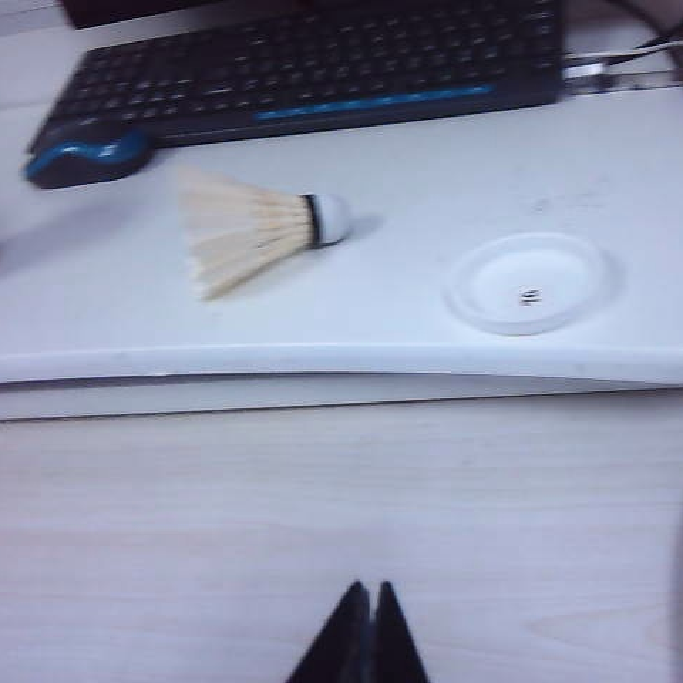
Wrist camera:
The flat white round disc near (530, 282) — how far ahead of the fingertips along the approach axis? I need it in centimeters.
19.9 cm or so.
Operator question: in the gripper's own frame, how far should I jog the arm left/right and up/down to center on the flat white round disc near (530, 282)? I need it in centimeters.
Go 4.7 cm right and 4.8 cm down.
